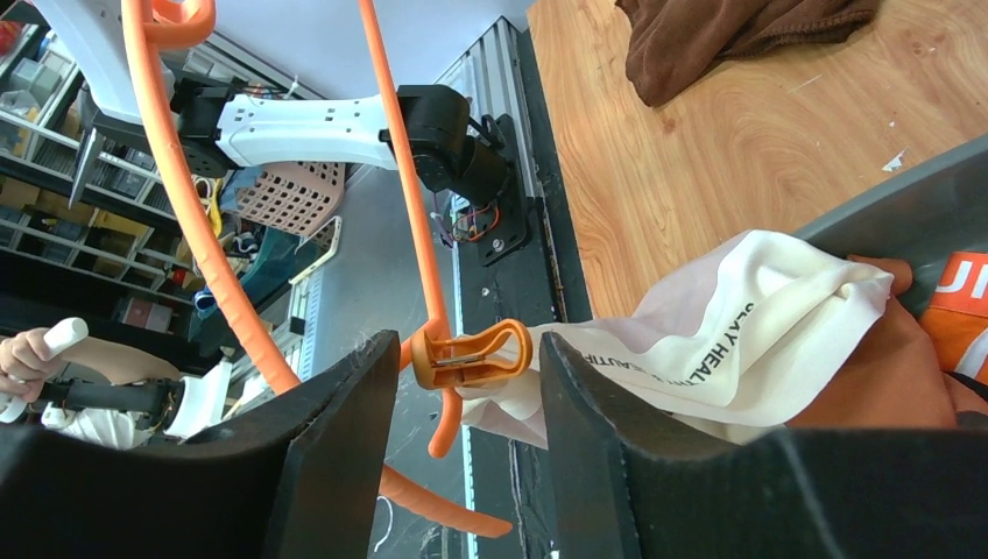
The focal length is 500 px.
Query: how much further does the gripper need to advance to be level with the brown cloth near 691,34
I need it in cm. Digits only.
Result: 33.7
Query: How far are the fingers' ends from the orange clip near 451,361, in cm? Digits only.
Result: 1.0
Query: Which way is the brown cloth near 691,34 from the fingertips, left or right, and how far, in cm?
Result: 17.1 right
